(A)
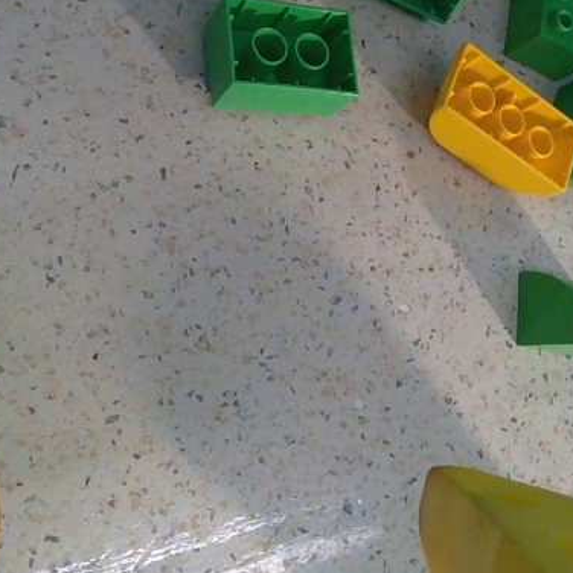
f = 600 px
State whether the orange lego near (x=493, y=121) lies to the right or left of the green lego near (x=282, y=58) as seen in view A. right
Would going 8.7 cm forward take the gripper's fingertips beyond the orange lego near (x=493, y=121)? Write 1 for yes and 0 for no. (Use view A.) 0
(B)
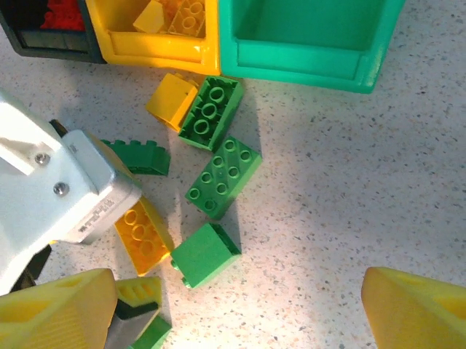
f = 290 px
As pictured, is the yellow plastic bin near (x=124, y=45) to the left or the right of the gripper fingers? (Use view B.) left
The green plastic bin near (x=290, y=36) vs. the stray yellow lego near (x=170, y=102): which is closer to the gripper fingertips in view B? stray yellow lego
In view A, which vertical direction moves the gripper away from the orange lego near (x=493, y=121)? down
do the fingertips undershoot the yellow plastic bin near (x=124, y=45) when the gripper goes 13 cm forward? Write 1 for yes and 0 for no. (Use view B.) 1
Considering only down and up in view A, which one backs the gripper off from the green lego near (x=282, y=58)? down
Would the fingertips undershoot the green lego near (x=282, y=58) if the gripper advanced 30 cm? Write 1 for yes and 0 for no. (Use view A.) 0
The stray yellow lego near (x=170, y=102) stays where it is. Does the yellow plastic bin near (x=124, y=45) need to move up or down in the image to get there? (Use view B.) down
